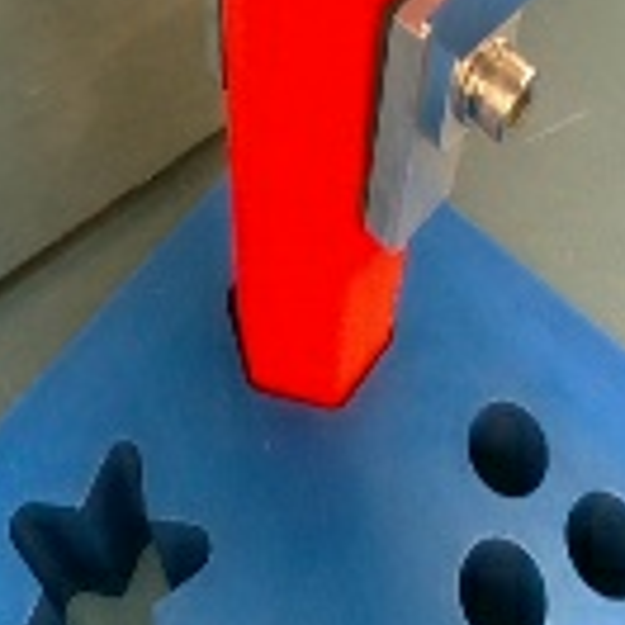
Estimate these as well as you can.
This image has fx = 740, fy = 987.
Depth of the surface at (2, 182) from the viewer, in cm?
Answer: 24.4 centimetres
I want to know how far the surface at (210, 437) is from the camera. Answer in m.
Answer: 0.169 metres
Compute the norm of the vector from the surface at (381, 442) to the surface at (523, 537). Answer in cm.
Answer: 3.3 centimetres
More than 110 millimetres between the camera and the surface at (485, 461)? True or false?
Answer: True
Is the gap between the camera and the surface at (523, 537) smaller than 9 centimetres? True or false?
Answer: False
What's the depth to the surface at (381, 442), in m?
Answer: 0.169 metres
